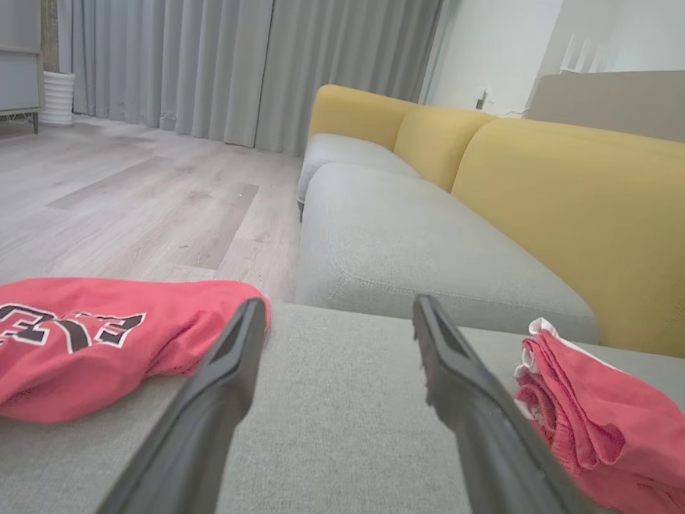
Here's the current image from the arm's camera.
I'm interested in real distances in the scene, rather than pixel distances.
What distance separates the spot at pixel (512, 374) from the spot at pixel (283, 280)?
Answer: Approximately 1.00 m.
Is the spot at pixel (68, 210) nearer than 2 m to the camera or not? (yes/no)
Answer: Yes
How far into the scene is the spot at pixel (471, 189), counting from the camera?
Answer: 1.51 m.
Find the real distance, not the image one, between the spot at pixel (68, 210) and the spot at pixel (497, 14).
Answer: Best guess: 2.49 m.
